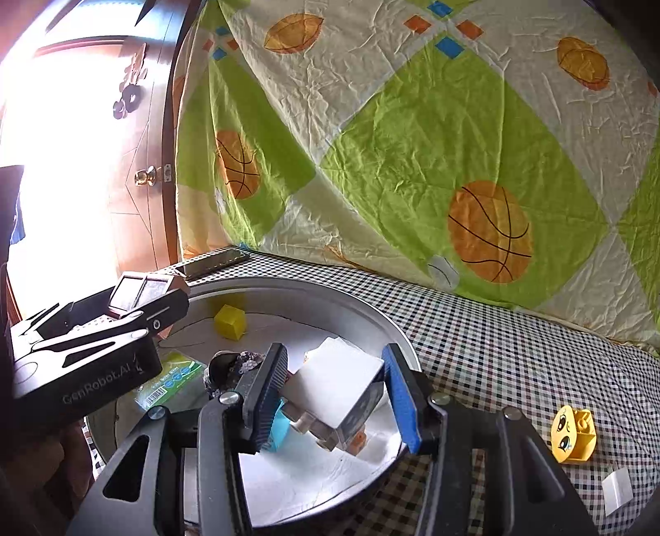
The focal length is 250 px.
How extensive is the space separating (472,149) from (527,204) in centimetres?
11.9

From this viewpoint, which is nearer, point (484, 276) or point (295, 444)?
point (295, 444)

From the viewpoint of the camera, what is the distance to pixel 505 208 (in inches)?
12.17

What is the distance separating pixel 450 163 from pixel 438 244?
0.443 ft

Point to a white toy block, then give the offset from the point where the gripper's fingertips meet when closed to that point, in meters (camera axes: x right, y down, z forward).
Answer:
(336, 385), offset (0.001, 0.005, -0.031)

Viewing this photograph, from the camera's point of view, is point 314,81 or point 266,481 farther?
point 314,81

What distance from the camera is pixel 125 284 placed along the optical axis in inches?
5.74

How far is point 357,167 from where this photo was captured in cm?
39.3

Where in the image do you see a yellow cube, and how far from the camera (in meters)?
[229, 322], 0.260 meters

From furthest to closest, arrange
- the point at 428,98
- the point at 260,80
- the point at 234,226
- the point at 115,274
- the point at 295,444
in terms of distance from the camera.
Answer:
the point at 115,274 → the point at 234,226 → the point at 260,80 → the point at 428,98 → the point at 295,444

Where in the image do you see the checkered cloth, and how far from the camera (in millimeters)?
[515,354], 272 millimeters

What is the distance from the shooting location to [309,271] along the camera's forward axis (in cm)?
48.9

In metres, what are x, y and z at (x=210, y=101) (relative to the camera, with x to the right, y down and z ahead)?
(-0.301, -0.450, 0.451)

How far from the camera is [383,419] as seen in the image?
0.187m

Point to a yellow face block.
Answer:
(573, 434)

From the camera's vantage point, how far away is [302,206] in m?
0.479

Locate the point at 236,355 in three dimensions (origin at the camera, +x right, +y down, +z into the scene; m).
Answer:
(-0.086, 0.064, 0.209)

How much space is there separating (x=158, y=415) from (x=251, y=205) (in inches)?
20.12

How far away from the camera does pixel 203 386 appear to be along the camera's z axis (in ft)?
0.640

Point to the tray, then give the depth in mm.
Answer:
(363, 313), 254 mm

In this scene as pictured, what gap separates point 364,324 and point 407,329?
103mm

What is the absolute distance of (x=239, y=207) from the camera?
0.510m
